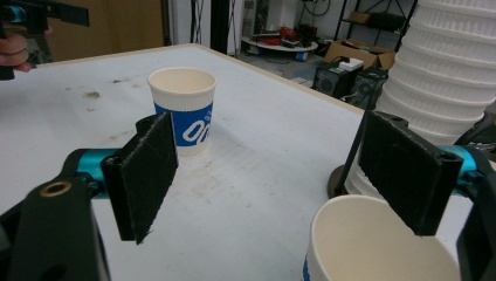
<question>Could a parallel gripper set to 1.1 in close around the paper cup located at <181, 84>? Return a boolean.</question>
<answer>false</answer>
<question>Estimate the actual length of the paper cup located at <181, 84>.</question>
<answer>about 4.3 in</answer>
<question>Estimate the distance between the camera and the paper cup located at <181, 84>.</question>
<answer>about 12.8 in</answer>
